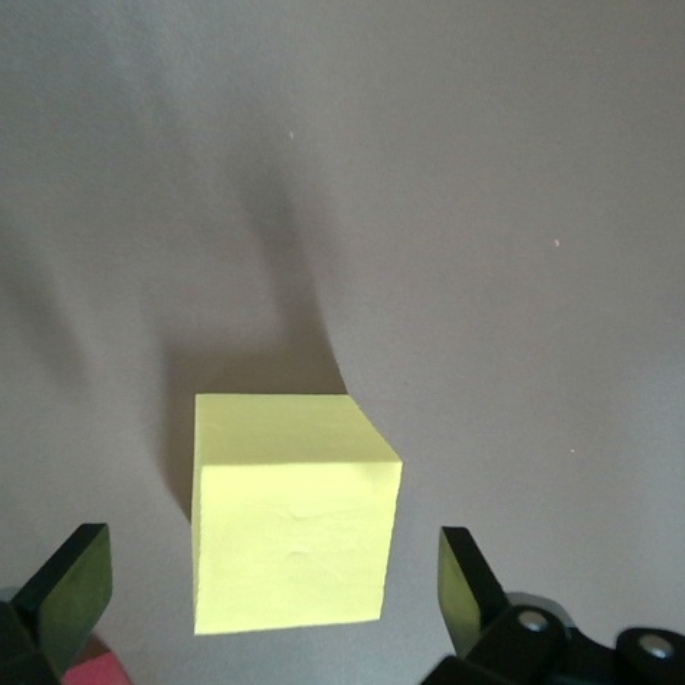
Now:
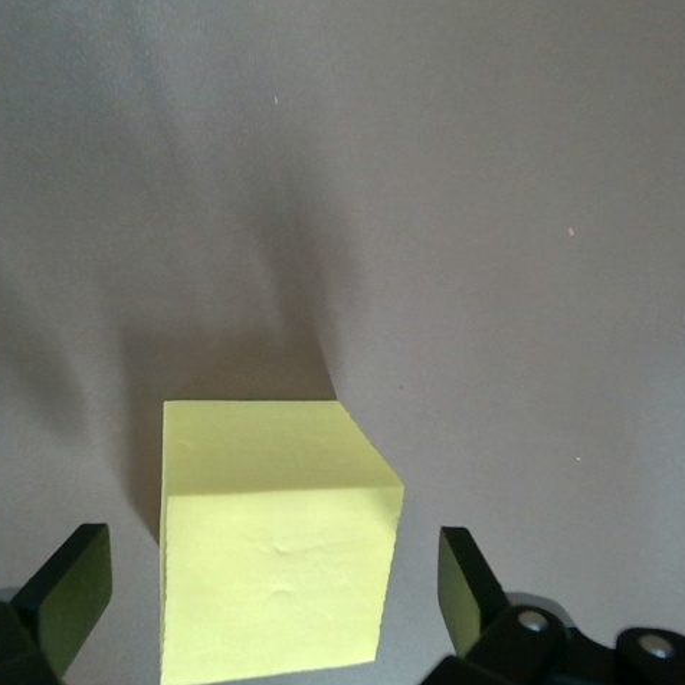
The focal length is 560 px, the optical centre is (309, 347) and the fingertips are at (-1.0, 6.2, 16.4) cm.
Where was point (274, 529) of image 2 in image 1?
[290, 497]
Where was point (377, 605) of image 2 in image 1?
[381, 567]
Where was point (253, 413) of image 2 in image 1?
[273, 404]
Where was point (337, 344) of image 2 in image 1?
[347, 344]
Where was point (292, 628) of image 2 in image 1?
[307, 585]
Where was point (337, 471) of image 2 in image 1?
[345, 449]
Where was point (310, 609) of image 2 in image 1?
[322, 569]
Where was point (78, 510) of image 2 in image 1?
[121, 489]
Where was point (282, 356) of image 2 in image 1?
[298, 354]
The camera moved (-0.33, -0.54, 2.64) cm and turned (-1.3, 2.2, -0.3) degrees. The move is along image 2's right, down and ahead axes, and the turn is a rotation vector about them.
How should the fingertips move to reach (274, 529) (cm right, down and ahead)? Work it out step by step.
Same point in image 1: (290, 497)
Lens distortion: small
Corrected for the turn = (290, 497) rotated by (1.3, -2.2, 0.3) degrees = (268, 484)
Shift in y = 484 - 529 = -45 px
Pixels from centre = 484 - 347 = 137 px
Depth = (focal length × move down - pixels from centre × move ahead) / shift = (560 × (-0.54) - 137 × 2.64) / (-45) = (-302.4 - 361.68) / (-45) = -664.08 / (-45) = 14.8 cm
Right of the camera = (x - centre x) × depth / focal length = (274 - 309) × 14.8 / 560 = -0.9 cm
Down from the camera = (y - centre y) × depth / focal length = (529 - 347) × 14.8 / 560 = 4.8 cm
From the fingertips = (right, down, depth) - fingertips = (-0.9, 4.8, 14.8) - (-1.0, 6.2, 16.4) = (0.1, -1.4, -1.6) cm
Between the fingers? maybe
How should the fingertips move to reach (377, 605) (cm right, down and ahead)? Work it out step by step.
Same point in image 1: (381, 567)
Lens distortion: small
Corrected for the turn = (381, 567) rotated by (1.3, -2.2, 0.3) degrees = (358, 552)
Shift in y = 552 - 605 = -53 px
Pixels from centre = 552 - 347 = 205 px
Depth = (focal length × move down - pixels from centre × move ahead) / shift = (560 × (-0.54) - 205 × 2.64) / (-53) = (-302.4 - 541.2) / (-53) = -843.6 / (-53) = 15.9 cm
Right of the camera = (x - centre x) × depth / focal length = (377 - 309) × 15.9 / 560 = 1.9 cm
Down from the camera = (y - centre y) × depth / focal length = (605 - 347) × 15.9 / 560 = 7.3 cm
From the fingertips = (right, down, depth) - fingertips = (1.9, 7.3, 15.9) - (-1.0, 6.2, 16.4) = (2.9, 1.1, -0.5) cm
Between the fingers? maybe
